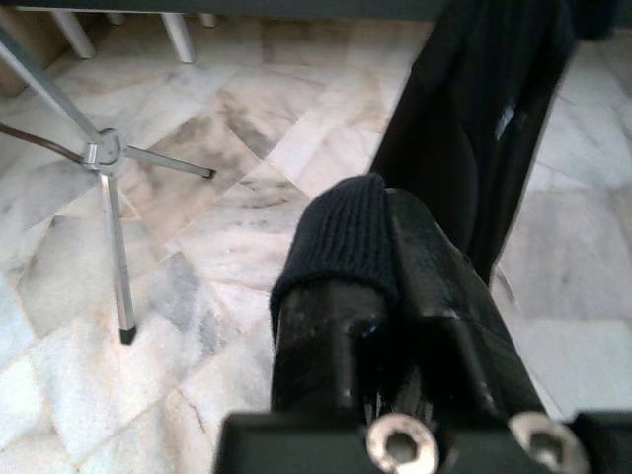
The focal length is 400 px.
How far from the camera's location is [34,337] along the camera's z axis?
85.5cm

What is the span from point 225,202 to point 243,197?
1.84 inches

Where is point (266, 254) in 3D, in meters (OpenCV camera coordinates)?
(-0.109, 0.053, 0.918)

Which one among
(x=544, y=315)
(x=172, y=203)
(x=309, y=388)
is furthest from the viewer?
(x=172, y=203)

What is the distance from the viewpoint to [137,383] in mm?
778

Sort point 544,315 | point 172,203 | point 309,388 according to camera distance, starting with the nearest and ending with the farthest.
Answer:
1. point 309,388
2. point 544,315
3. point 172,203

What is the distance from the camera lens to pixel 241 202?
1009 millimetres

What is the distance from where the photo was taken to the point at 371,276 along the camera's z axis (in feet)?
0.206

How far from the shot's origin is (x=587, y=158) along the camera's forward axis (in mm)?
997

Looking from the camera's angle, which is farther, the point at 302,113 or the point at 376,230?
the point at 302,113

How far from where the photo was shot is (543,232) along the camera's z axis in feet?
2.939

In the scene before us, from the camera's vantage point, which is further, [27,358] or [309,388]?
[27,358]

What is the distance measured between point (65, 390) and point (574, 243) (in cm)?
109.9

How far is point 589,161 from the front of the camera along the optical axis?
99.1 centimetres

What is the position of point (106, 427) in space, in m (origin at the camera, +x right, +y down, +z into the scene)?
(-0.383, 0.363, 0.739)

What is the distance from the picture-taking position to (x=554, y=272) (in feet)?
2.772

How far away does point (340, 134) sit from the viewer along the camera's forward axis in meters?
1.121

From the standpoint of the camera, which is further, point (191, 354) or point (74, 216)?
point (74, 216)

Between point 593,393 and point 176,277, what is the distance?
0.852 meters

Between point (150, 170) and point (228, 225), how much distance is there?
315 millimetres

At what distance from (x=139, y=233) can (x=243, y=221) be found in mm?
257

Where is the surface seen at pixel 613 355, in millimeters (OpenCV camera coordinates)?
(561, 232, 744)

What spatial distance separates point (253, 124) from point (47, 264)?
25.13 inches
